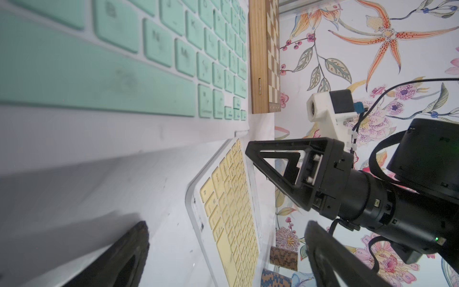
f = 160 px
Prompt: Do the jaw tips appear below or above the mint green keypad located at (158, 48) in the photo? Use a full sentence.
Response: The jaw tips appear below the mint green keypad located at (158, 48) in the photo.

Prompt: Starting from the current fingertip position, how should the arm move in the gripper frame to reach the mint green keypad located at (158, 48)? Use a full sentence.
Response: In the end effector's own frame, reaching the mint green keypad located at (158, 48) takes a move of 0.029 meters to the left, 0.090 meters up and 0.014 meters forward.

